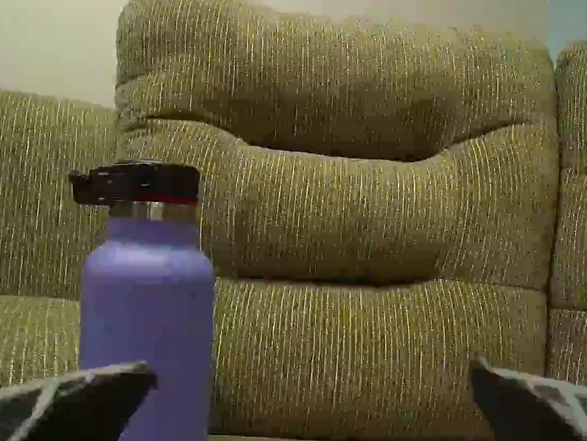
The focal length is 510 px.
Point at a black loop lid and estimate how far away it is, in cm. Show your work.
Pixel: (119, 182)
Edges: (72, 183), (199, 182)
Span in the image = √((199 - 72)² + (183 - 182)²) = 127 px
Real span ≈ 7.0 cm
Depth = focal length × real span / span in the image = 510 × 7.0 / 127 = 28.1 cm
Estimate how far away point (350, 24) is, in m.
0.808
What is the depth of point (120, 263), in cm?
25.6
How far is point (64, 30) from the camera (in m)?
1.043
